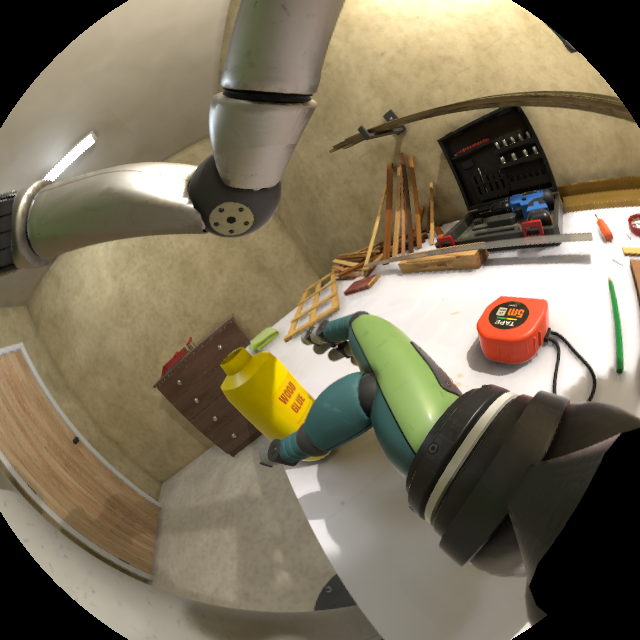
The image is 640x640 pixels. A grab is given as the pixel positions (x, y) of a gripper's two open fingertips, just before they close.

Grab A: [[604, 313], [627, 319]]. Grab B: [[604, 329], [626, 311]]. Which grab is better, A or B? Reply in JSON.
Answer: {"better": "A", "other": "slips"}

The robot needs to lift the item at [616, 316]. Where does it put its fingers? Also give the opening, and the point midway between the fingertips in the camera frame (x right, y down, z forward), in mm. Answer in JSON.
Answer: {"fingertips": [[605, 317], [626, 319]], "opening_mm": 29, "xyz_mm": [290, -2, 75]}

